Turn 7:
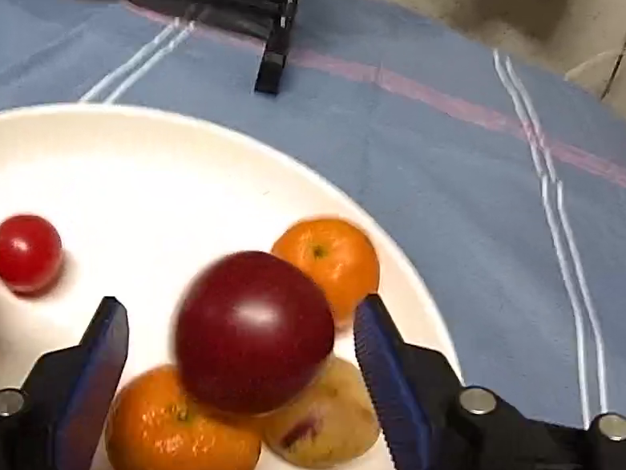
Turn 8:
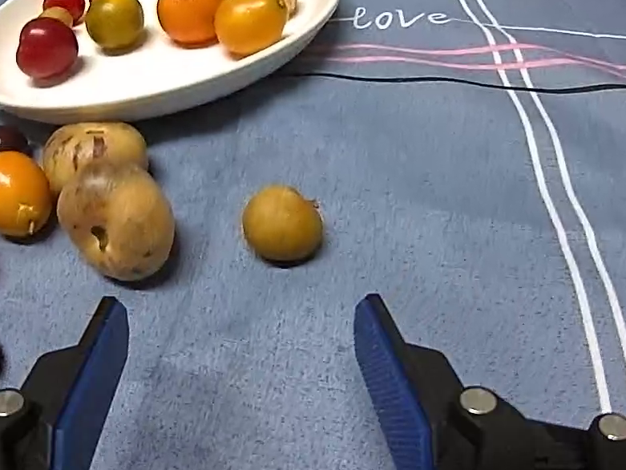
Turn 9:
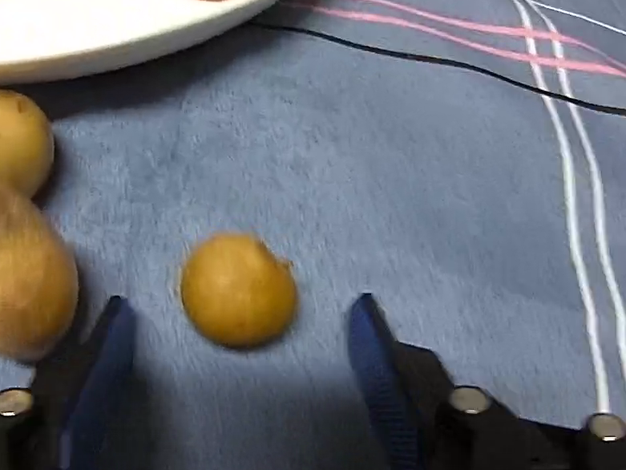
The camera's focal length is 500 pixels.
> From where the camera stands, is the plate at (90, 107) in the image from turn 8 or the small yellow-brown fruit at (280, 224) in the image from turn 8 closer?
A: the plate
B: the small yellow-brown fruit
B
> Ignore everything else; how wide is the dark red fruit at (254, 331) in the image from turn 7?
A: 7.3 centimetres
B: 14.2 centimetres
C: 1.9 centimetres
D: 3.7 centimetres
D
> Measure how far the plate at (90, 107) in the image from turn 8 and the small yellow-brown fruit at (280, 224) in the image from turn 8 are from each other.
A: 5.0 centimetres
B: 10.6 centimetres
B
